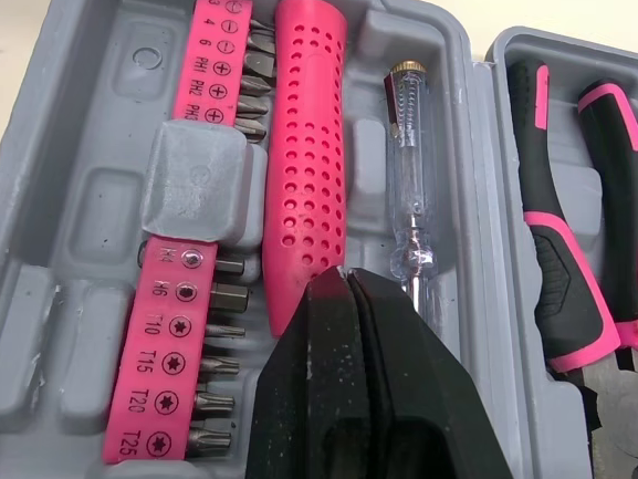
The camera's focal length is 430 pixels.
Taking depth into account, the hammer at x=310, y=145 and the surface at x=72, y=7 are 0.075 meters apart.
Measured from the camera, the hammer at x=310, y=145 is 0.115 meters away.
The range offset of the surface at x=72, y=7 beyond the surface at x=64, y=381 is 0.026 meters.
Of the pair the surface at x=297, y=342 and the surface at x=572, y=297, the one farther out is the surface at x=572, y=297.
